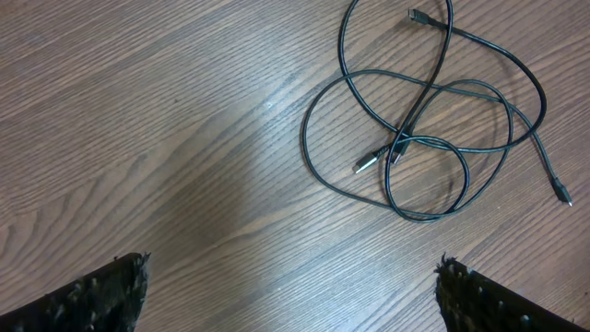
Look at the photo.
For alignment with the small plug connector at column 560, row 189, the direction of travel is right.
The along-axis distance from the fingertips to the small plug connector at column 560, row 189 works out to 25.0cm.
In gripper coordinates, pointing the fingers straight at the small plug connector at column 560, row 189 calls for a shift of 32.9cm to the right and 11.6cm down.
